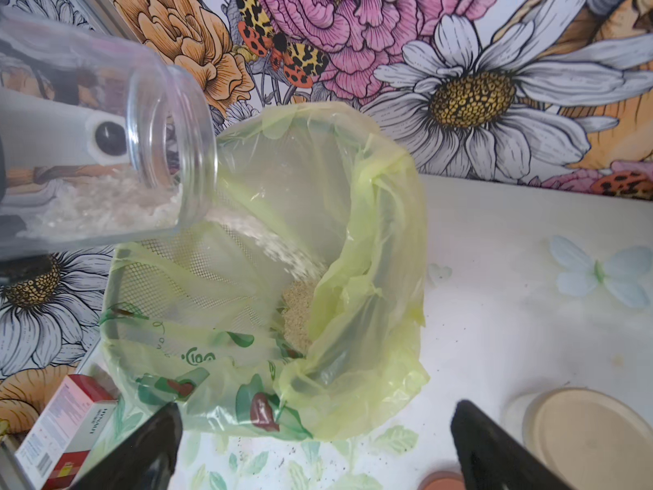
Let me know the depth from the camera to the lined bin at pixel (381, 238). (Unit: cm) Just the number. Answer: 16.3
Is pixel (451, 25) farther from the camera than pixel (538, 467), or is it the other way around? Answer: pixel (451, 25)
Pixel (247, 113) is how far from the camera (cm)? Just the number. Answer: 59.1
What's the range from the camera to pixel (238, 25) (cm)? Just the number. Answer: 43.4
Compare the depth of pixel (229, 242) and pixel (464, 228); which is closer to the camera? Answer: pixel (229, 242)
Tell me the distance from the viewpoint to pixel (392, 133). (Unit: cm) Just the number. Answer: 48.0
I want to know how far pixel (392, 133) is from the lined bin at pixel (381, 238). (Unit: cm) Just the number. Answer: 37.1
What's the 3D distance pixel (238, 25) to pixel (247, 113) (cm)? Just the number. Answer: 17.0
